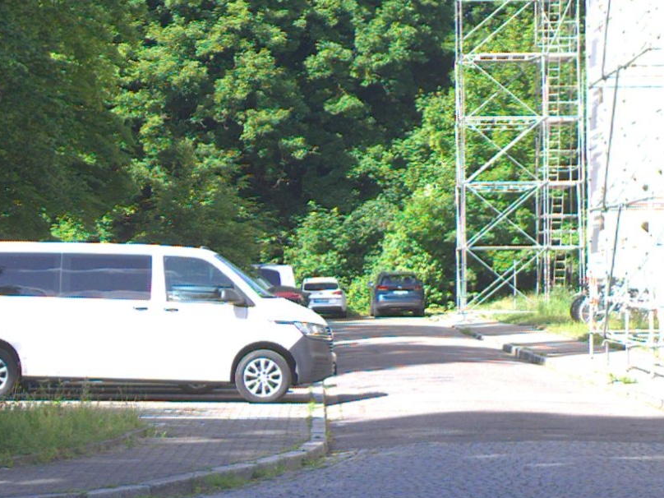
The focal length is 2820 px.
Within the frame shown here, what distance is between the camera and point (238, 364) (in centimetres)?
3478

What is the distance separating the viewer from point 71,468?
22065 mm

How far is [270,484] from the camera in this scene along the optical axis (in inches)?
846

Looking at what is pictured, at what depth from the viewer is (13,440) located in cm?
2249

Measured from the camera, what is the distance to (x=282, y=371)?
34.8 m

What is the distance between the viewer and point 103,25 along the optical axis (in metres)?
65.3

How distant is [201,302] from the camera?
114 ft

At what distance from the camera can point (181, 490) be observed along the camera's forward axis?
2093 centimetres
